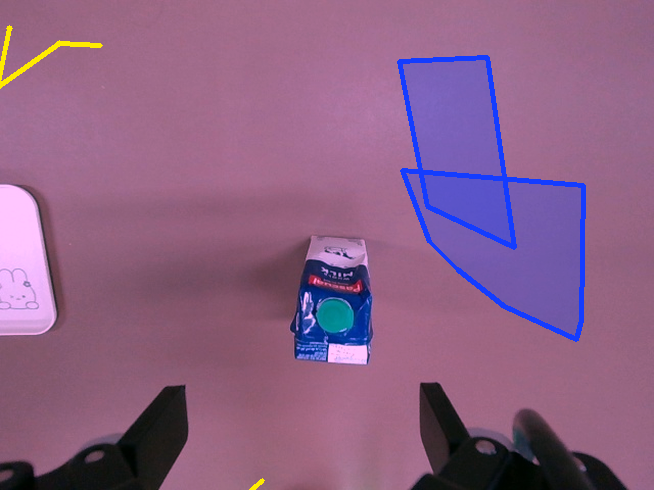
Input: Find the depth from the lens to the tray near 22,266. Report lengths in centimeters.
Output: About 56.1 cm.
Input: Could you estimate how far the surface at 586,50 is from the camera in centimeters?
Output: About 49.8 cm.
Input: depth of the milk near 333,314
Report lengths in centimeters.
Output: About 36.5 cm.
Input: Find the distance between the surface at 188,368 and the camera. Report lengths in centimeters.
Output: About 60.6 cm.
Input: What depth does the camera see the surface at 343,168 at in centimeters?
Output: About 53.5 cm.
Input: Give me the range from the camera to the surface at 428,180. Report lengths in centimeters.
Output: About 53.8 cm.
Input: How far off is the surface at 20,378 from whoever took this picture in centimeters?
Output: About 61.0 cm.
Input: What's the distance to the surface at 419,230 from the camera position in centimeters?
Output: About 55.5 cm.
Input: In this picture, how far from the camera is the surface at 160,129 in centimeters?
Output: About 52.2 cm.
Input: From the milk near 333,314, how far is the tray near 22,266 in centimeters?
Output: About 48.5 cm.
